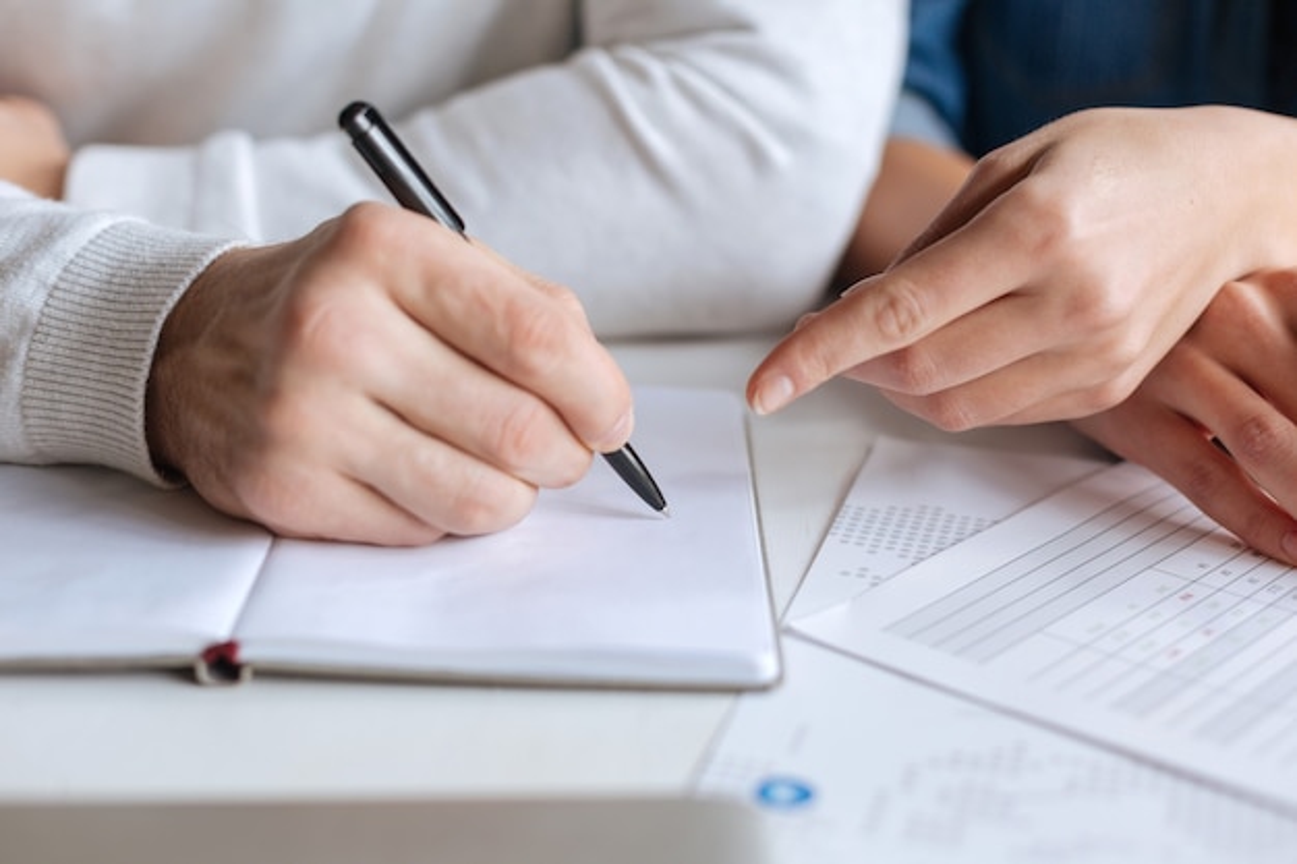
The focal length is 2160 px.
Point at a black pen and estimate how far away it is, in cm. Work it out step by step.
Pixel: (446, 214)
Opposite edges: (351, 106), (666, 512)
Size in pixels = √((666 - 351)² + (512 - 106)²) = 514 px
Actual size ≈ 13.0 cm
Depth = focal length × actual size / size in pixels = 2160 × 13.0 / 514 = 54.6 cm
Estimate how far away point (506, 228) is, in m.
0.706
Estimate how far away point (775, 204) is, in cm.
71.2
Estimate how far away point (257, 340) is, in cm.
52.9
